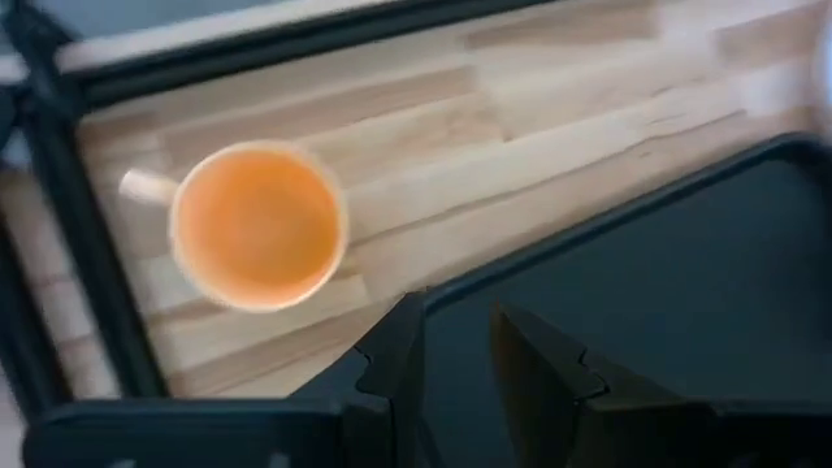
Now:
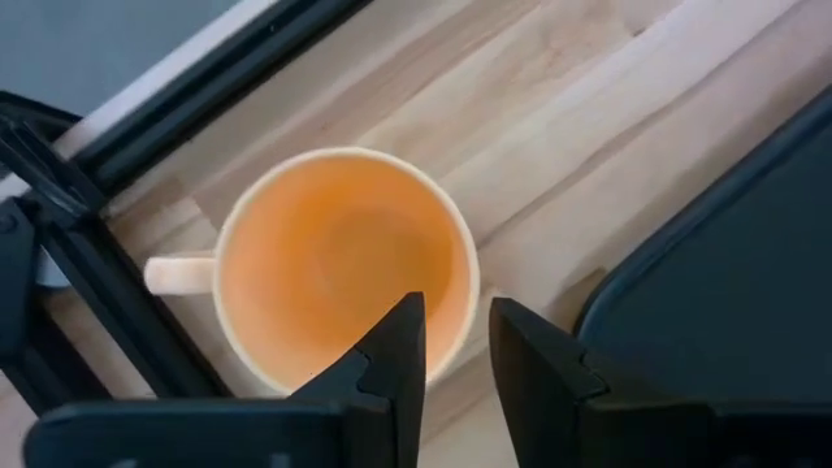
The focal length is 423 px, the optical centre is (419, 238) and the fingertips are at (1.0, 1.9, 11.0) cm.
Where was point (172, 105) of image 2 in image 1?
[171, 64]
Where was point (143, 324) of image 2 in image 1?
[83, 216]
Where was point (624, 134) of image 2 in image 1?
[477, 201]
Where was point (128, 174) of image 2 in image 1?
[113, 99]
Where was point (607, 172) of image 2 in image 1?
[456, 222]
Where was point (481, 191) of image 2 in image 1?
[370, 206]
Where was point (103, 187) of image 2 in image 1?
[89, 101]
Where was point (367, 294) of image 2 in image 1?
[269, 249]
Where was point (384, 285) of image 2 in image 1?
[282, 246]
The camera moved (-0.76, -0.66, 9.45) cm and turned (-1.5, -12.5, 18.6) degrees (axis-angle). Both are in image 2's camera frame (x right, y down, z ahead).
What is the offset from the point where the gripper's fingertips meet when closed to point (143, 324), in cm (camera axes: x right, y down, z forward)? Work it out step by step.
Match in image 1: (83, 216)
Lens distortion: small
With the camera's turn undone = (83, 216) rotated by (1.5, 12.5, -18.6) degrees = (219, 289)
Disparity in x = 219 − 143 = 76 px
Pixels from centre = 219 − 419 = -200 px
Depth = (focal length × move right − pixels from centre × move ahead) ÷ disparity = (423 × (-0.76) − (-200) × 9.45) ÷ 76 = (-321.48 − (-1890)) ÷ 76 = 1568.52 ÷ 76 = 20.6 cm
Right of the camera ≈ -13.6 cm
Down from the camera ≈ 4.3 cm
From the fingertips = (right, down, depth) − fingertips = (-13.6, 4.3, 20.6) − (1.0, 1.9, 11.0) = (-14.6, 2.4, 9.6) cm
If I closed now, would that point be between the fingertips? no
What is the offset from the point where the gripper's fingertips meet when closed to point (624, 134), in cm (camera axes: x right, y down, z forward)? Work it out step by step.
Match in image 1: (477, 201)
Lens distortion: small
With the camera's turn undone = (477, 201) rotated by (1.5, 12.5, -18.6) degrees = (556, 155)
Disparity in x = 556 − 624 = -68 px
Pixels from centre = 556 − 419 = 137 px
Depth = (focal length × move right − pixels from centre × move ahead) ÷ disparity = (423 × (-0.76) − 137 × 9.45) ÷ (-68) = (-321.48 − 1294.65) ÷ (-68) = -1616.13 ÷ (-68) = 23.8 cm
Right of the camera = (x − centre x) × depth ÷ focal length = (624 − 419) × 23.8 ÷ 423 = 11.5 cm
Down from the camera = (y − centre y) × depth ÷ focal length = (134 − 238) × 23.8 ÷ 423 = -5.9 cm
From the fingertips = (right, down, depth) − fingertips = (11.5, -5.9, 23.8) − (1.0, 1.9, 11.0) = (10.5, -7.8, 12.8) cm
If I closed now, would that point be between the fingertips? no
